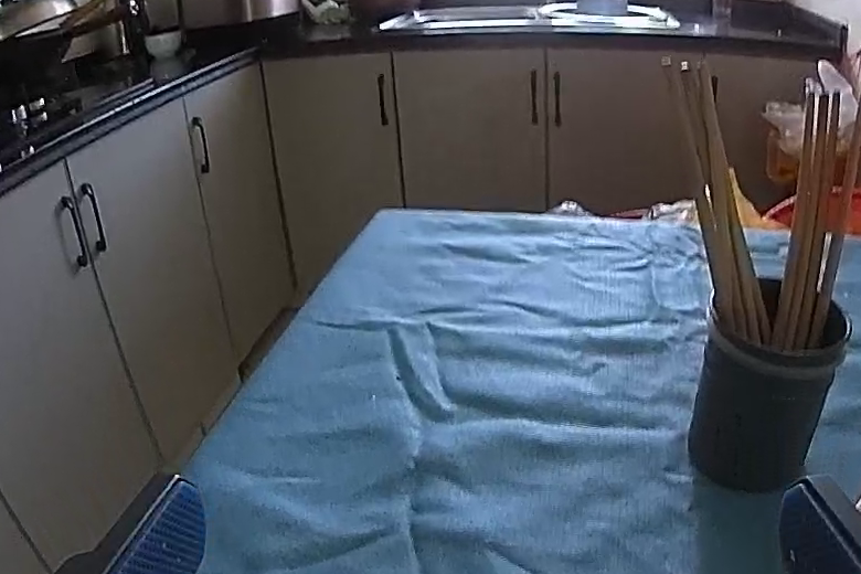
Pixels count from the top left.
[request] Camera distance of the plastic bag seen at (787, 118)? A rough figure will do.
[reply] Roughly 1304 mm
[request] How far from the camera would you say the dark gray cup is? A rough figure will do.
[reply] Roughly 338 mm
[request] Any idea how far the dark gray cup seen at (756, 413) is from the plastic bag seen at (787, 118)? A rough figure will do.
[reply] Roughly 1154 mm
